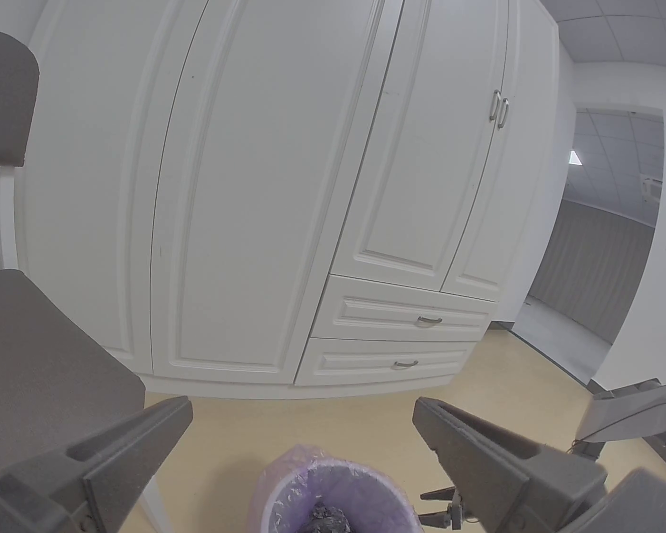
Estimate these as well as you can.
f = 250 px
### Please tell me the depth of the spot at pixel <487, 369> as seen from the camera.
Approx. 1.310 metres

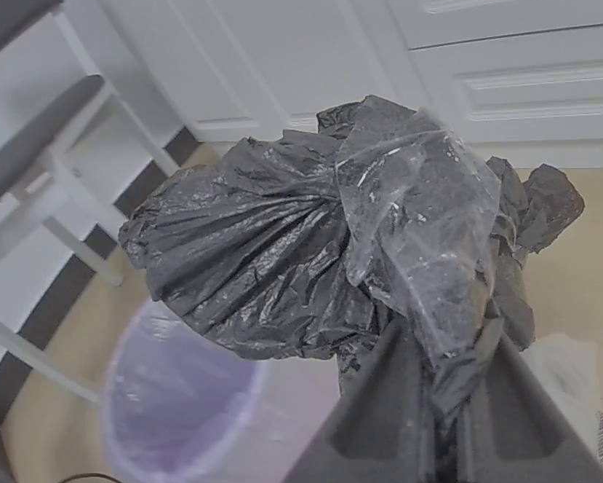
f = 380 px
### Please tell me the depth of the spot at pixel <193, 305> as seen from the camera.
Approx. 0.109 metres

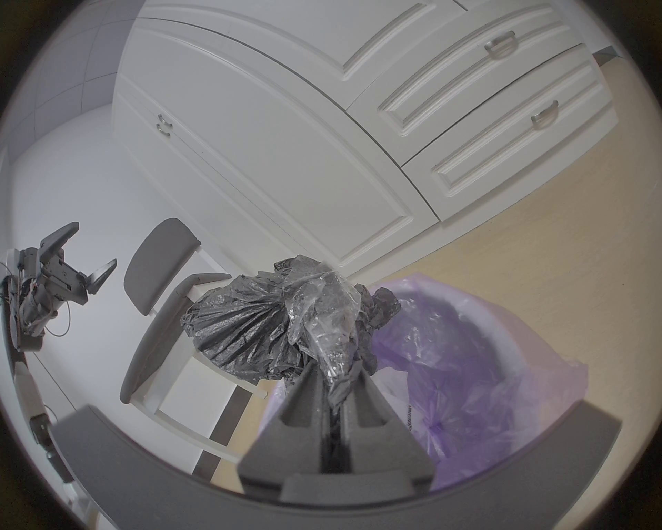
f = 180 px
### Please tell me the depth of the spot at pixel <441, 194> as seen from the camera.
Approx. 0.384 metres

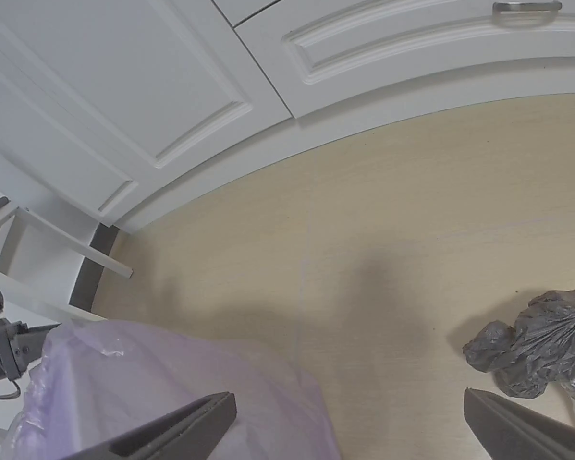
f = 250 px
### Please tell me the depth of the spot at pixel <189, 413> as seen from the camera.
Approx. 0.068 metres

